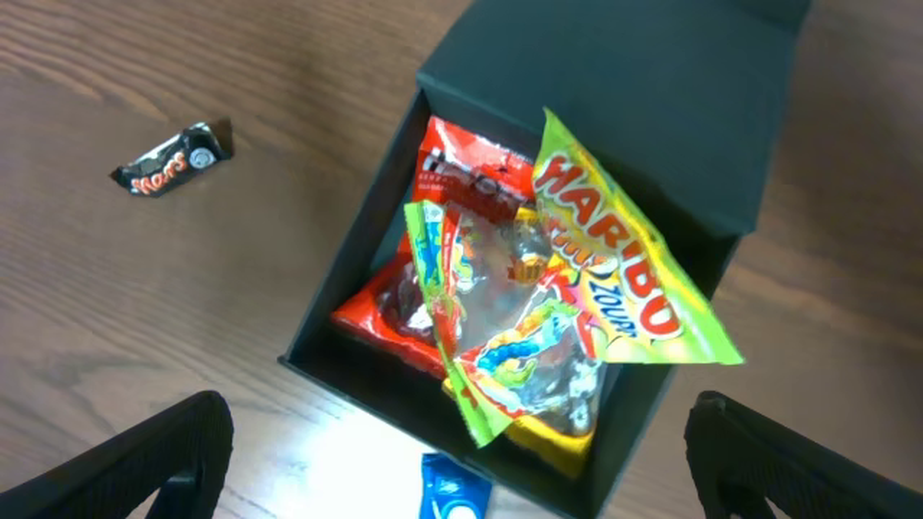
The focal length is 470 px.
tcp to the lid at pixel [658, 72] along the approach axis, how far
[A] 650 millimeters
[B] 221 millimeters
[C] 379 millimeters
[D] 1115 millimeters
B

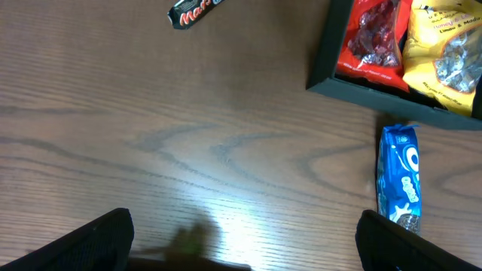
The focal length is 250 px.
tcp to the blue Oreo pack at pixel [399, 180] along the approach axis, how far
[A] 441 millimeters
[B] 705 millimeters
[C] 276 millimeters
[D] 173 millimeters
D

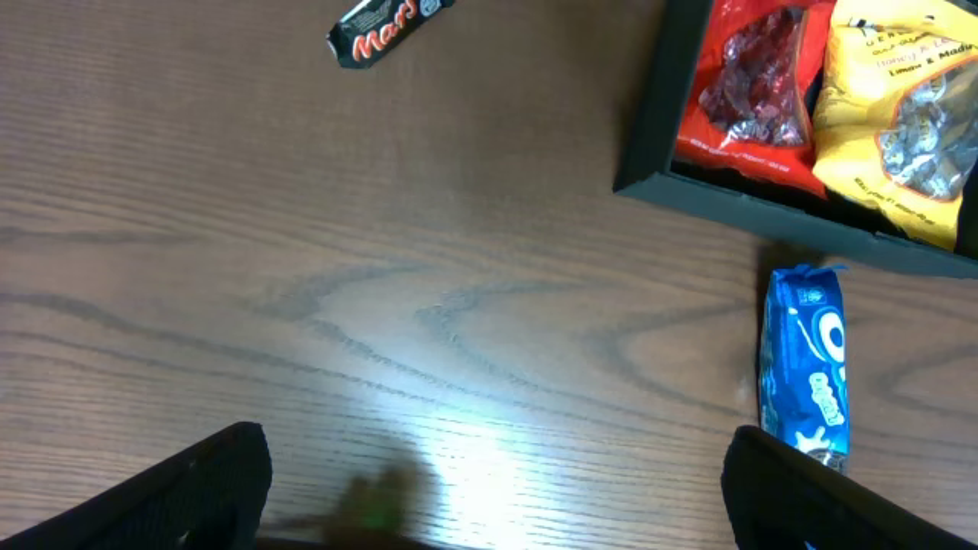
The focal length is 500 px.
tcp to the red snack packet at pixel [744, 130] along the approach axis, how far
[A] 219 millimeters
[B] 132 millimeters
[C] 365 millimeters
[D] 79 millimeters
A

